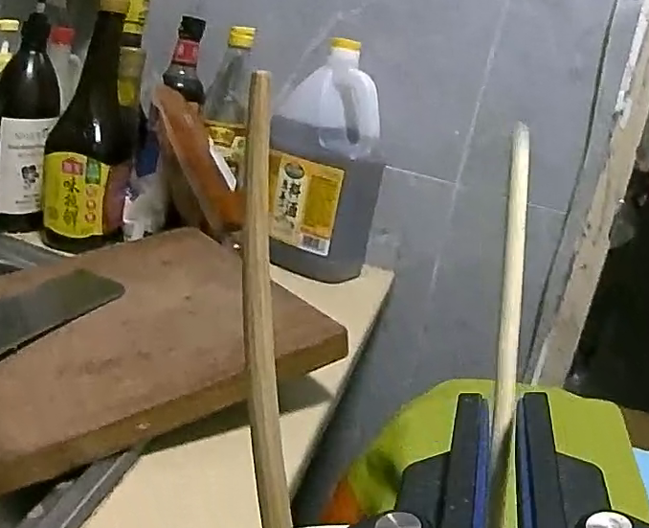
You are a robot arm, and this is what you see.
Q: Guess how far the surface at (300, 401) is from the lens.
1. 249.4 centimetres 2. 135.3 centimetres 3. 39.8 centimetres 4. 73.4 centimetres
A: 3.
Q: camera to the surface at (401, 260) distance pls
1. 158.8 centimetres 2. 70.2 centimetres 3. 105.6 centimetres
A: 2.
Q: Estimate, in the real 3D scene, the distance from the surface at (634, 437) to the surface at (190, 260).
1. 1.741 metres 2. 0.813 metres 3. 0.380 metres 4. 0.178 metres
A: 3.
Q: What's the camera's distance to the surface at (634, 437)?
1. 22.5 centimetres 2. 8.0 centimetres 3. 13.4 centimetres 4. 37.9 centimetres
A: 4.
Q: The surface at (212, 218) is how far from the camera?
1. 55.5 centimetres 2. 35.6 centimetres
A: 1.
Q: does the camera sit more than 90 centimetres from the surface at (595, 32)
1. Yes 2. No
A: 2.
